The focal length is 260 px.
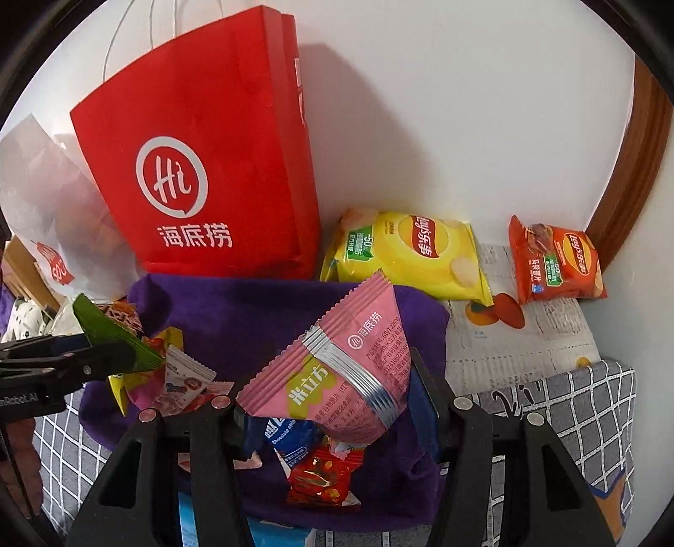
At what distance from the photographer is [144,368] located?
13.2 cm

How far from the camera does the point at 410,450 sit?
14.8cm

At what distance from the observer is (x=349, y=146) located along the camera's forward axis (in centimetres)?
25.7

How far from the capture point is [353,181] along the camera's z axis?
0.290m

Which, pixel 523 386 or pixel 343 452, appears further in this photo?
pixel 523 386

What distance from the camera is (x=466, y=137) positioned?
0.234 metres

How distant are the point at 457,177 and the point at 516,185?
0.090 meters

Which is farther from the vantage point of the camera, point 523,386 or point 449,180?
point 449,180

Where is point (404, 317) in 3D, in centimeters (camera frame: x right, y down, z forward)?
(5.7, 2.8, 23.2)

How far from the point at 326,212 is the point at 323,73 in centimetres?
17.4

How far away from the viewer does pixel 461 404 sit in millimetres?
74

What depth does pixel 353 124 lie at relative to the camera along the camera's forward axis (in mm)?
237

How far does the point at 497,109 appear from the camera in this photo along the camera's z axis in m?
0.199

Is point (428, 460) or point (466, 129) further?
point (466, 129)

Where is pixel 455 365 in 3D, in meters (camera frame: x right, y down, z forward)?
(0.107, 0.074, 0.220)

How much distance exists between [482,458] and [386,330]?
0.207ft

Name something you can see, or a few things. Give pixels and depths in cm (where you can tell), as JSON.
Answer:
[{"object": "pink pouch", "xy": [341, 370], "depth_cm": 8.8}, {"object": "orange chip bag", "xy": [556, 265], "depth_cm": 25.3}, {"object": "green pack", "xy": [113, 333]}, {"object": "dark blue wrapper", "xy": [291, 442], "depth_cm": 12.5}, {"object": "yellow chip bag", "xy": [409, 257], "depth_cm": 26.0}, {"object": "grey checked cloth", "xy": [569, 412]}]

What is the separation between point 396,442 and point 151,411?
0.163 meters
